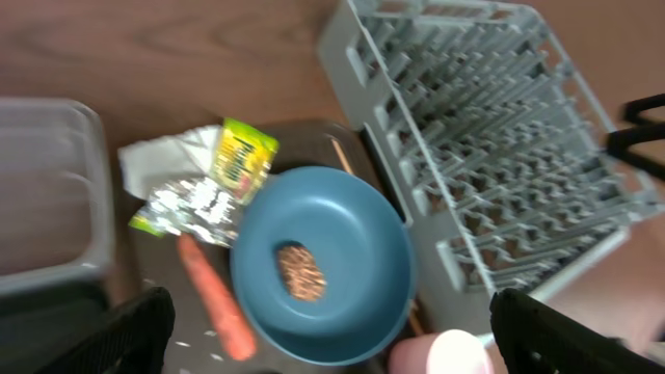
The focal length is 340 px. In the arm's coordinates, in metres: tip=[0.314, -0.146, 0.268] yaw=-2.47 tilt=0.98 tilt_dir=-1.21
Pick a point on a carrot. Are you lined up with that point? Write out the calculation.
Carrot: pixel (232, 327)
Where the gripper would land if lowered vertically: (212, 337)
Offset right in the image: about 0.013 m
Offset up in the image: about 0.008 m
Image right, in the arm's axes = (cos(yaw), sin(yaw)) = (cos(-2.47), sin(-2.47)) = (-0.783, -0.622)
Image up, in the arm's axes = (-sin(yaw), cos(yaw)) = (0.622, -0.783)
Move = offset right * image right + offset up * image up = 0.013 * (-0.783, -0.622) + 0.008 * (0.622, -0.783) = (-0.005, -0.014) m
New position = tip + move = (0.314, -0.146) + (-0.005, -0.014) = (0.309, -0.160) m
Length of the move = sqrt((-0.005)^2 + (-0.014)^2) = 0.015 m
Lined up (within 0.02 m)? 0.015 < 0.02, so yes
